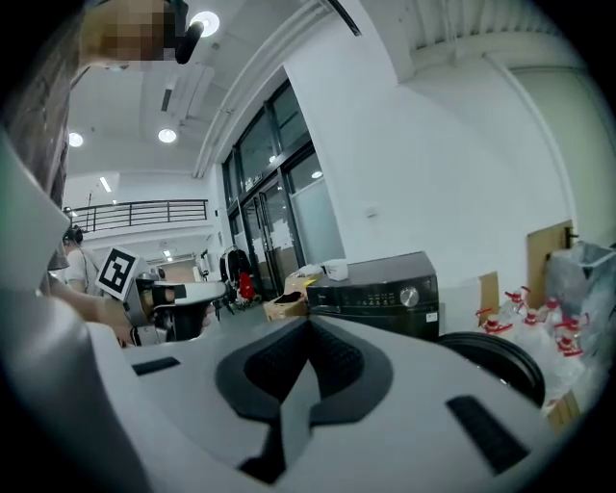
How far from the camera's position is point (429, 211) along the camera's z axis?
954 millimetres

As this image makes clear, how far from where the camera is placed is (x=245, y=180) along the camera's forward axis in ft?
11.01

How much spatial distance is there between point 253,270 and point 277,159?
7.940 feet

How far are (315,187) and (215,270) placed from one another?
3.88 m

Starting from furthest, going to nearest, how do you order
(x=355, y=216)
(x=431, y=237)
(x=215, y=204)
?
(x=215, y=204), (x=355, y=216), (x=431, y=237)

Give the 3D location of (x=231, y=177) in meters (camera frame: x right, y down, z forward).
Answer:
(-2.234, -1.945, 3.778)

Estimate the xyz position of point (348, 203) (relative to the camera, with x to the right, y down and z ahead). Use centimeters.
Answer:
(41.9, -40.4, 140.4)

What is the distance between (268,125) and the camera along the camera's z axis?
2.53m

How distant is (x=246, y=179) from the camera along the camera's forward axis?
3310mm

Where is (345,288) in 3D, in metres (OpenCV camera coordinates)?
(0.158, 0.188, 0.582)

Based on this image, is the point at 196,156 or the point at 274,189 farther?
the point at 196,156

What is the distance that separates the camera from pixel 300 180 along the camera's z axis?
227.2cm

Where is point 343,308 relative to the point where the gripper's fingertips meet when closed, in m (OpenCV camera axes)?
(0.164, 0.233, 0.490)

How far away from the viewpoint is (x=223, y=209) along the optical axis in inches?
151.03

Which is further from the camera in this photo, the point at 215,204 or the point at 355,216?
the point at 215,204

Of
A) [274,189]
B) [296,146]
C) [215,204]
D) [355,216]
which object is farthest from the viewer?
[215,204]

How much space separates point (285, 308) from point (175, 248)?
4798 millimetres

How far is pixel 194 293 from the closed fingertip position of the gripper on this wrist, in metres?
0.15

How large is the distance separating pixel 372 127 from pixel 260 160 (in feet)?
8.32

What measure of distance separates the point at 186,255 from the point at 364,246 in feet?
17.65

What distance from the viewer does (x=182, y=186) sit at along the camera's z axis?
12.565ft

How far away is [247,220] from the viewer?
3322mm

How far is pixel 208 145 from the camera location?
10.748 ft

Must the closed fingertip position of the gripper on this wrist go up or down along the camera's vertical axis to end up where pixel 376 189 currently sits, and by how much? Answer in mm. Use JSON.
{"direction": "up", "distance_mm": 551}

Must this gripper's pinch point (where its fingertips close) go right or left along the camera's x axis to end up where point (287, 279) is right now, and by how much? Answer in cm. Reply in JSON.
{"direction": "left", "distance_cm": 27.1}

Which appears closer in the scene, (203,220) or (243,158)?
(243,158)

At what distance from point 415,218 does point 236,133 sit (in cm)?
442.5
